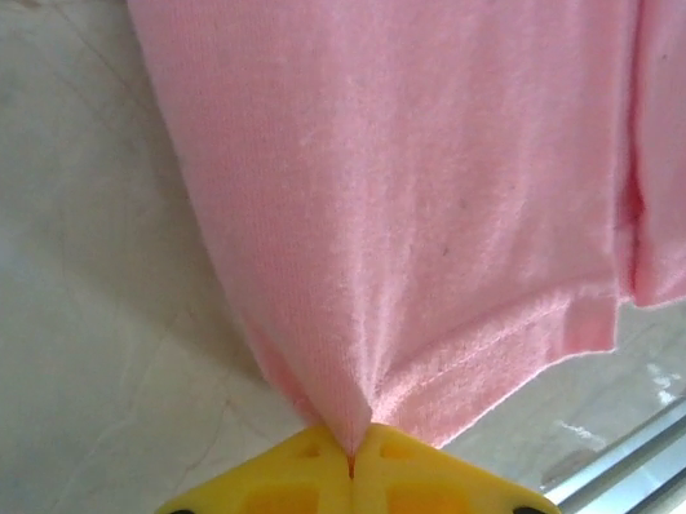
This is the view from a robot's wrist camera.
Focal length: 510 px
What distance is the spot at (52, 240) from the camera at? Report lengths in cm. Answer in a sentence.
The image puts the spot at (52, 240) at a depth of 7.9 cm.
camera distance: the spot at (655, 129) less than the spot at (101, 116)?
Nope
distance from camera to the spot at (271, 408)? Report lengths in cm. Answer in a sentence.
Looking through the camera, the spot at (271, 408) is about 10.6 cm away.
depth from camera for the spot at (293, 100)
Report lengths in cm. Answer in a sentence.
Looking through the camera, the spot at (293, 100) is about 8.0 cm away.
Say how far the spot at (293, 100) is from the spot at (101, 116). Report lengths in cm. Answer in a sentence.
The Euclidean distance from the spot at (293, 100) to the spot at (101, 116) measures 3.0 cm.
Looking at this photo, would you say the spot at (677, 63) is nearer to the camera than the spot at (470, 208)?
Nope
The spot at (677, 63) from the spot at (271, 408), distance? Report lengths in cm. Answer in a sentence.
The real-world distance between the spot at (677, 63) and the spot at (271, 408) is approximately 14.3 cm.
